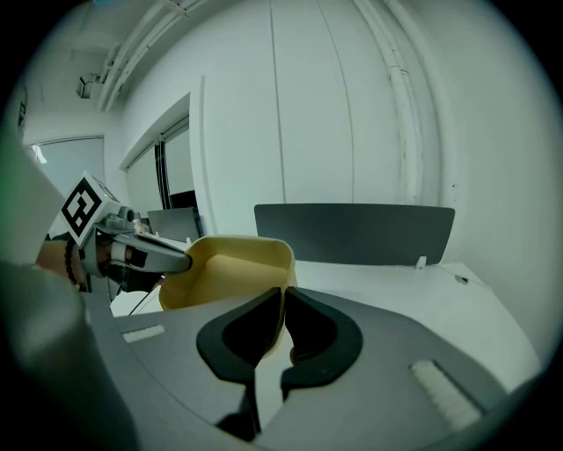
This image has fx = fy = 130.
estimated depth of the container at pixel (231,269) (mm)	169
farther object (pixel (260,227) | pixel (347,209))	pixel (260,227)
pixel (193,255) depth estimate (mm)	167
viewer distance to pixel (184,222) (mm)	739
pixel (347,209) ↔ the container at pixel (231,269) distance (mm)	400
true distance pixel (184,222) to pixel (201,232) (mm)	131
